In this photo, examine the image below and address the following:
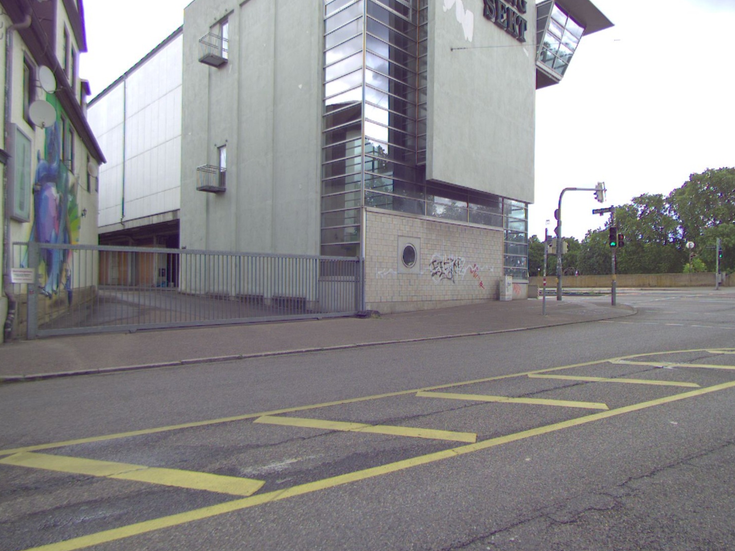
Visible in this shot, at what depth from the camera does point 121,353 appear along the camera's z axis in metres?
9.04

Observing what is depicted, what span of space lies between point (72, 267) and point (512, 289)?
19.4m

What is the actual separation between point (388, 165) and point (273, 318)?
27.6 ft

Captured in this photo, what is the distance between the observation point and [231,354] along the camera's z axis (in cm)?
930

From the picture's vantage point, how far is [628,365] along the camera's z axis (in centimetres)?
765

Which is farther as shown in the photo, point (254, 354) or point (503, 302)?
point (503, 302)

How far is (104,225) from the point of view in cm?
4120

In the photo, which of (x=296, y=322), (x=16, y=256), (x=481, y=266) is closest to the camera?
(x=16, y=256)

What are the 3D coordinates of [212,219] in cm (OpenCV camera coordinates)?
(-777, -270, 2494)

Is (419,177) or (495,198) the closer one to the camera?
(419,177)

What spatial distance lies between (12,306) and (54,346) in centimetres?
220

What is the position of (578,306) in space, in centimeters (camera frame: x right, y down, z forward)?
(797, 111, 1880)

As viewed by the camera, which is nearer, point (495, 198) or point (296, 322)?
point (296, 322)

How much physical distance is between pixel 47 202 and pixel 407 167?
483 inches

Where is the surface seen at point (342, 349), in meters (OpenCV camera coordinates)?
(-0.49, 1.39, 9.66)

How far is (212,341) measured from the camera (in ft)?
34.1

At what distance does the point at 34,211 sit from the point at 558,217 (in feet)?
75.7

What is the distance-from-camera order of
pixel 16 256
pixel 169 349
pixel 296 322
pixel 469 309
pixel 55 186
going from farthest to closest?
pixel 469 309, pixel 55 186, pixel 296 322, pixel 16 256, pixel 169 349

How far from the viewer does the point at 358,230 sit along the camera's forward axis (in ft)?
57.5

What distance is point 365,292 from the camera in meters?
17.7

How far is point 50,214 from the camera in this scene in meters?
14.6

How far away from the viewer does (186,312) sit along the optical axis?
15815 millimetres

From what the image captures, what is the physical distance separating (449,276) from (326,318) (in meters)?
7.89
